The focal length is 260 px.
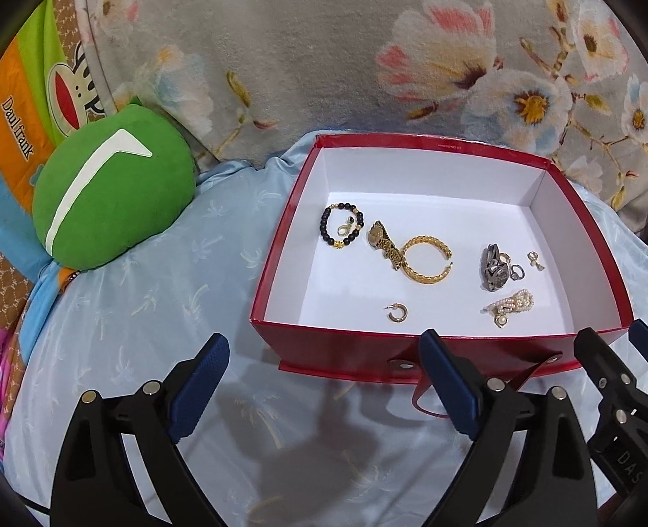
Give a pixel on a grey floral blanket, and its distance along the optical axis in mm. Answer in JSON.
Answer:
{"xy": [363, 66], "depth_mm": 279}

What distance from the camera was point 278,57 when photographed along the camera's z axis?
27.5 cm

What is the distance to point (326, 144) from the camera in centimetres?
29.0

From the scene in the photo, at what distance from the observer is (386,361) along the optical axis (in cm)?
15.6

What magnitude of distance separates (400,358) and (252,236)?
232 mm

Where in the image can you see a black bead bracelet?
(340, 230)

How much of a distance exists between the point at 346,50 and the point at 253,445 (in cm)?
45.5

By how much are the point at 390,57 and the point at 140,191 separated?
1.412 feet

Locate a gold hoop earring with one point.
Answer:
[398, 314]

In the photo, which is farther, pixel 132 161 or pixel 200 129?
pixel 200 129

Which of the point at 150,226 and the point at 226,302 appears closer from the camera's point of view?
the point at 226,302

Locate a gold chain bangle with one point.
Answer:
(427, 265)

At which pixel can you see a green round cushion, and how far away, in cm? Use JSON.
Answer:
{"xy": [111, 195], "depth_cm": 29.3}

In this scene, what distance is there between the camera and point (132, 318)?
24.4 centimetres

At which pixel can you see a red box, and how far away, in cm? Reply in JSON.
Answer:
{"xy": [280, 257], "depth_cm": 18.5}

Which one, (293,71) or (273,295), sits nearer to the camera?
(273,295)

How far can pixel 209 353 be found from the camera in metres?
0.087

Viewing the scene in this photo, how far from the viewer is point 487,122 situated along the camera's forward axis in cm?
30.4

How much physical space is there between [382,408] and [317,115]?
15.88 inches

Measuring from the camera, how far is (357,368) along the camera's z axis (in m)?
0.176

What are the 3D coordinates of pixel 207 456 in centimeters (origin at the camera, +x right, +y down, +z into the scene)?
(-9.4, 15.7, 14.7)

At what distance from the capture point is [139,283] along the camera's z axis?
282 millimetres

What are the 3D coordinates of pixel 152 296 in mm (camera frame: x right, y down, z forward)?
(-215, 42, 265)
